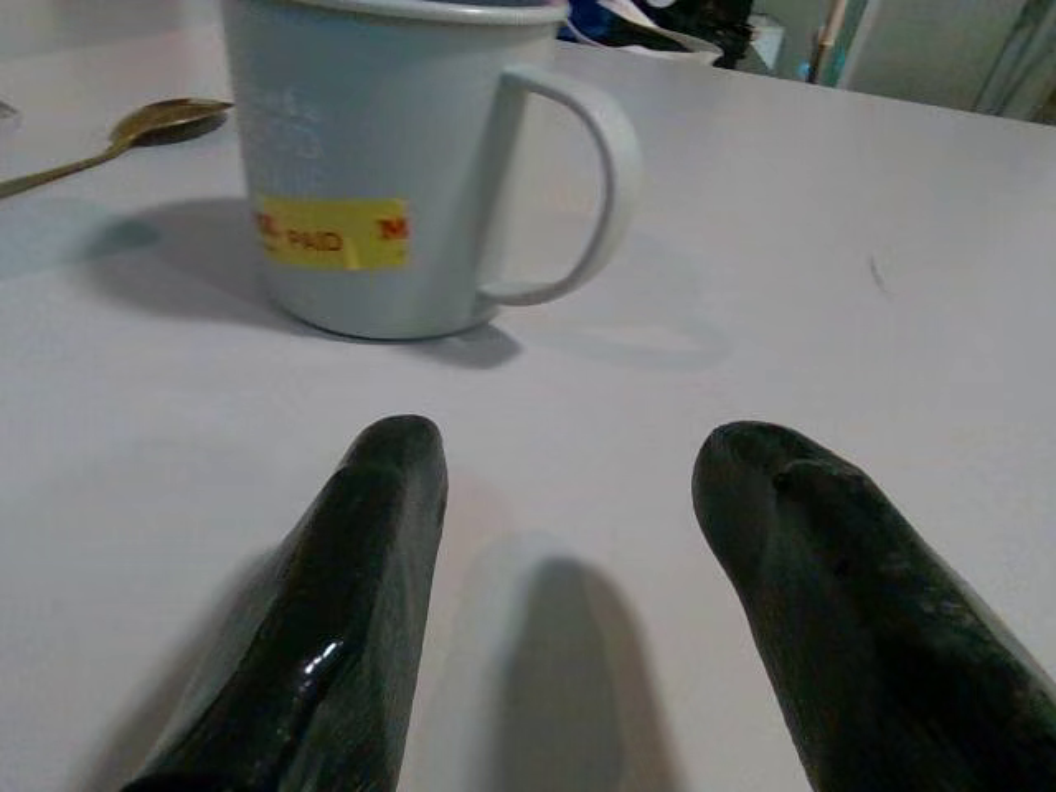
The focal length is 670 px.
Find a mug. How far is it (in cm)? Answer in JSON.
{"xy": [386, 180], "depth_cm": 14.7}
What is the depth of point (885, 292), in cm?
23.9
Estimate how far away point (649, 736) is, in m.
0.10
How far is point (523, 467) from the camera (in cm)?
14.3
